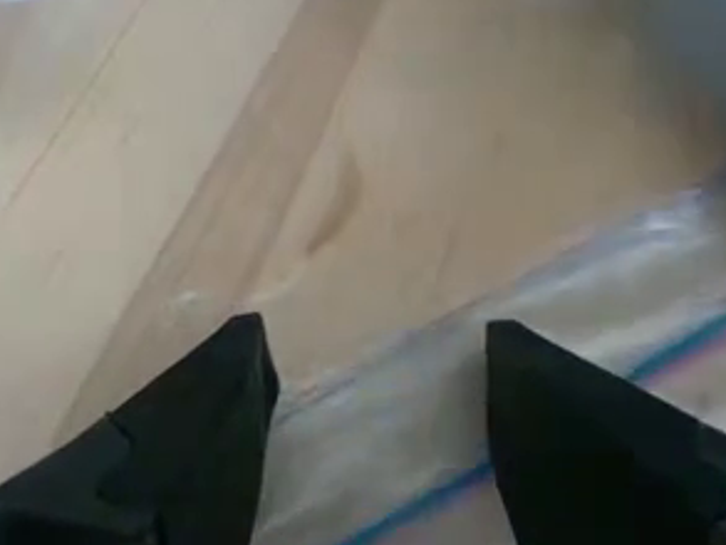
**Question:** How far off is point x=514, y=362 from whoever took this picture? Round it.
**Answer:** 10 centimetres

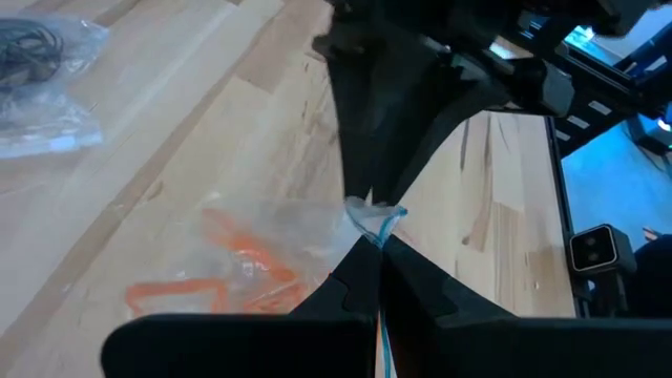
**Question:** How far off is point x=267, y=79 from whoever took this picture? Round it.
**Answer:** 35 centimetres

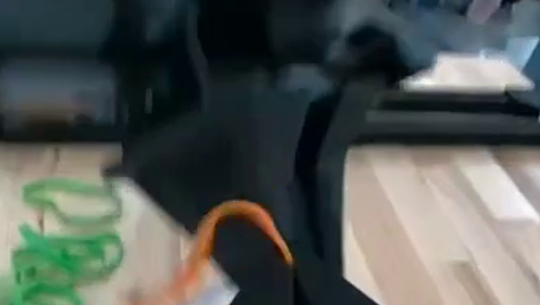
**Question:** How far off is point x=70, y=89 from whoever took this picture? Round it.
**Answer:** 11 centimetres

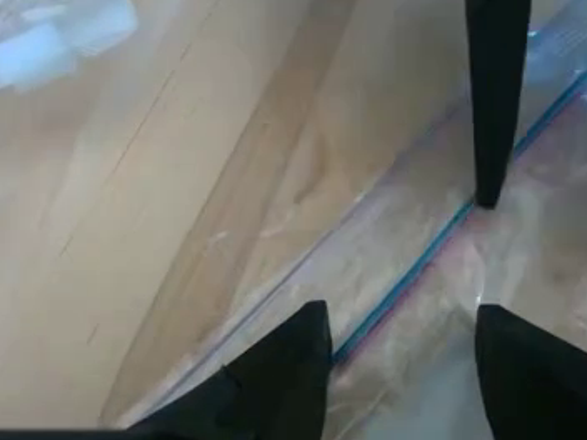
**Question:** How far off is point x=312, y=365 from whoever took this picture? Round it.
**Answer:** 9 centimetres

